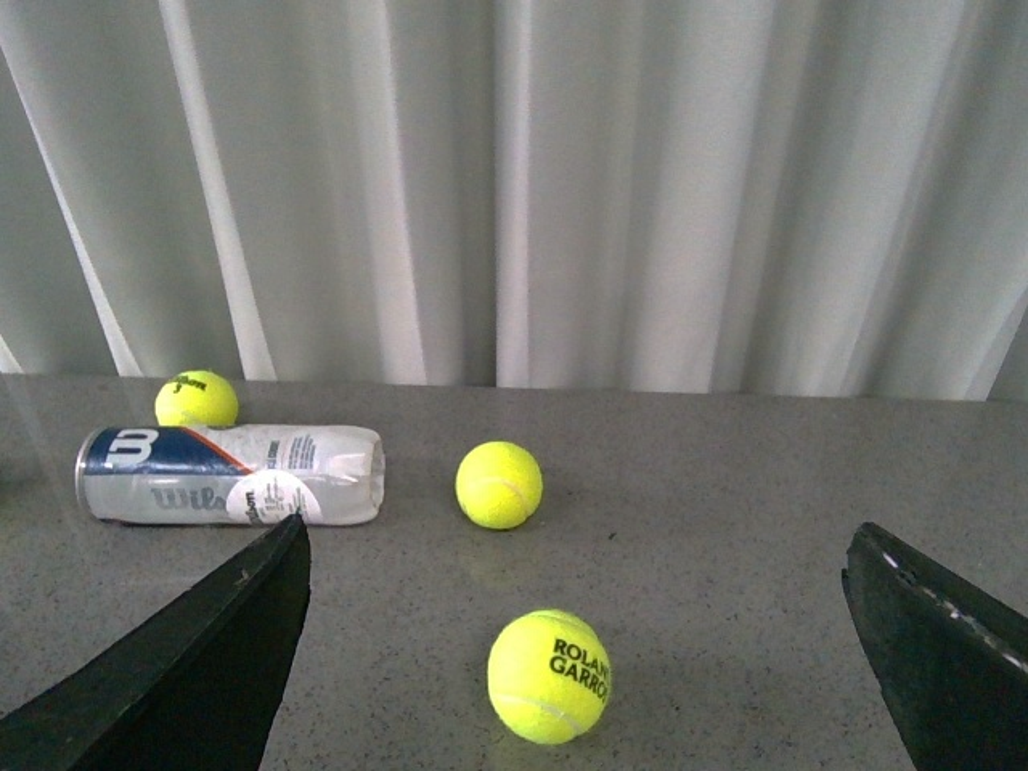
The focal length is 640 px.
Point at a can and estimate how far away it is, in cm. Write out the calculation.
Position in the image: (183, 474)
Edge pixels: (229, 428), (229, 522)
Size in the image = 522 − 428 = 94 px
True size ≈ 7.3 cm
Distance from the camera = focal length × true size / size in the image = 640 × 7.3 / 94 = 49.7 cm
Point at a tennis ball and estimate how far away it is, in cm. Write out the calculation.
Position in the image: (551, 681)
Edge pixels: (519, 618), (577, 734)
Size in the image = √((577 − 519)² + (734 − 618)²) = 130 px
True size ≈ 6.5 cm
Distance from the camera = focal length × true size / size in the image = 640 × 6.5 / 130 = 32.0 cm
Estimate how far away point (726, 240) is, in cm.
60.9
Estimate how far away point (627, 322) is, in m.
0.68
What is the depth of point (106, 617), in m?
0.42
